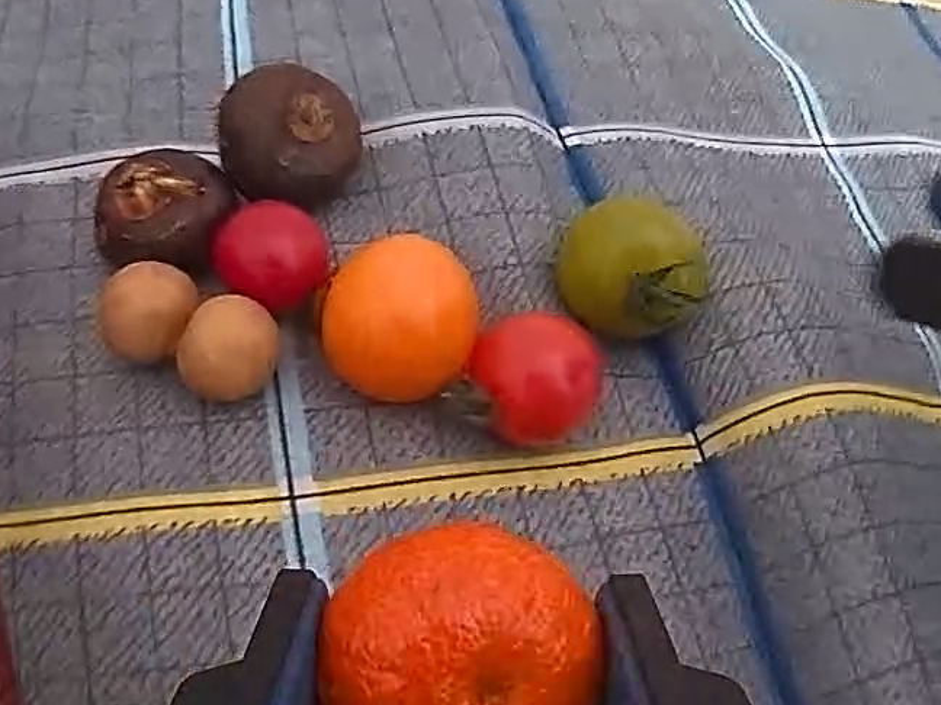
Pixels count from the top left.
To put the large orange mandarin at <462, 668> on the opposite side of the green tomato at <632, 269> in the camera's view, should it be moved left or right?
right
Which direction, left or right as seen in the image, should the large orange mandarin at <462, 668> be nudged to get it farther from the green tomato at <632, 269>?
left
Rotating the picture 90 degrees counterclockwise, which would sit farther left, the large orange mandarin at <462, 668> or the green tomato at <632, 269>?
the green tomato
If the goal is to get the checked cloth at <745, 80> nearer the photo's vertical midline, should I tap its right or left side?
right
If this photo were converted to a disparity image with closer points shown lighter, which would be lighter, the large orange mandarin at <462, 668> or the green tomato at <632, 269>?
the large orange mandarin
